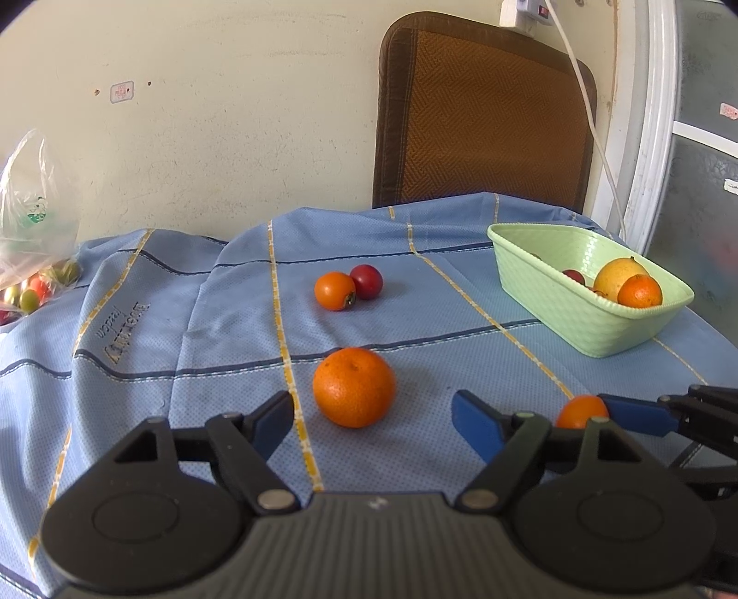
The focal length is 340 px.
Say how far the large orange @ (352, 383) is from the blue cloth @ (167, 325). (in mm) roughly 164mm
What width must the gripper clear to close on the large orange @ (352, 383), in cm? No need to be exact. roughly 4cm
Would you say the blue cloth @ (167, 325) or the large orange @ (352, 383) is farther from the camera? the blue cloth
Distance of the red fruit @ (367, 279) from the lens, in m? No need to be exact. roughly 0.26m
